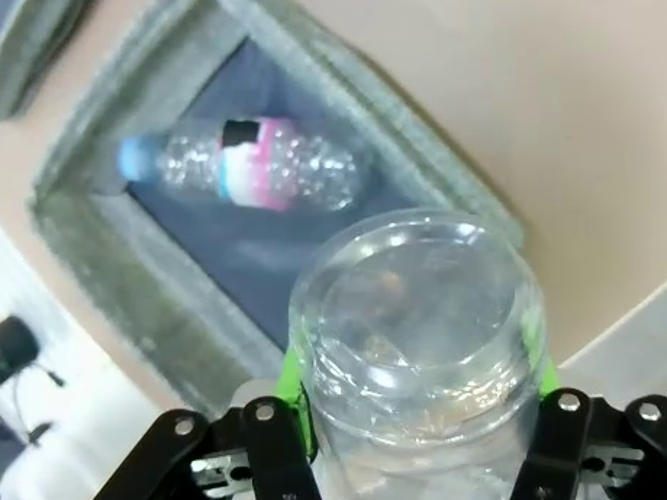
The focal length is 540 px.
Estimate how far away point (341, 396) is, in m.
0.110
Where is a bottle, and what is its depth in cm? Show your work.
Position in the image: (257, 163)
Edges: (235, 203), (247, 120)
Size in the image = sqrt((247 - 235)**2 + (203 - 120)**2) = 84 px
Actual size ~ 5.1 cm
Depth = focal length * actual size / size in the image = 540 * 5.1 / 84 = 32.8 cm
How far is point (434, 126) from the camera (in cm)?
33.8
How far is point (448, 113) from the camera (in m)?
0.335
